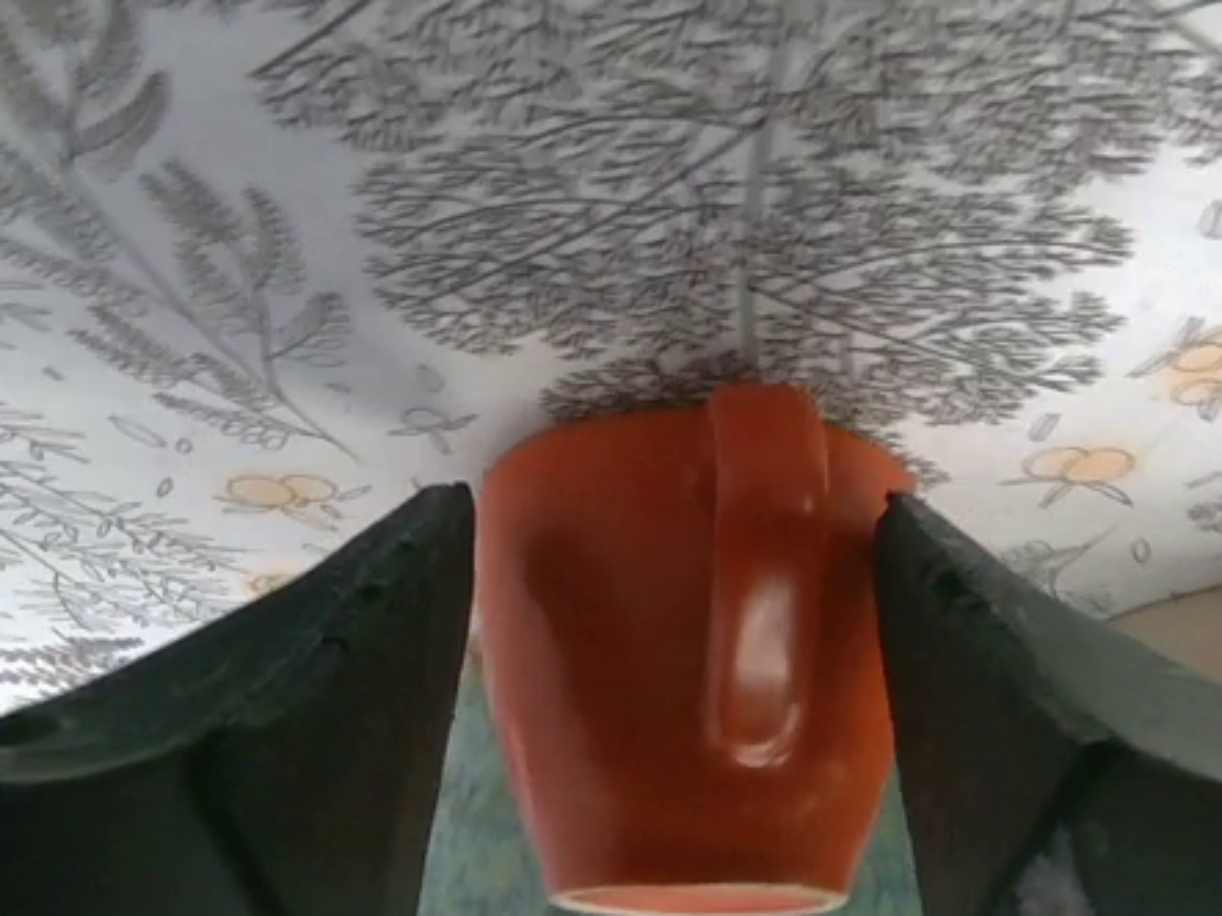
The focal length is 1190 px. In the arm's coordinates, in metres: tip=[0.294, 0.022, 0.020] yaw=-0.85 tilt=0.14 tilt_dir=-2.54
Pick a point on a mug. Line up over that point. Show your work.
Mug: at (677, 520)
Spot straight below the gripper: (669, 501)
Gap right in the picture ≈ 0.001 m
Gap up in the picture ≈ 0.006 m
Picture right, in the arm's axes = (cos(yaw), sin(yaw)) = (cos(-0.85), sin(-0.85)) = (0.660, -0.751)
Picture up, in the arm's axes = (-sin(yaw), cos(yaw)) = (0.751, 0.660)
Move = gap right × picture right + gap up × picture up = 0.001 × (0.660, -0.751) + 0.006 × (0.751, 0.660) = (0.005, 0.003) m
Goal = tip + move = (0.294, 0.022) + (0.005, 0.003) = (0.299, 0.025) m
Length of the move = √(0.005² + 0.003²) = 0.006 m
Lined up before the move (within 0.02 m)? 0.006 < 0.02, so yes
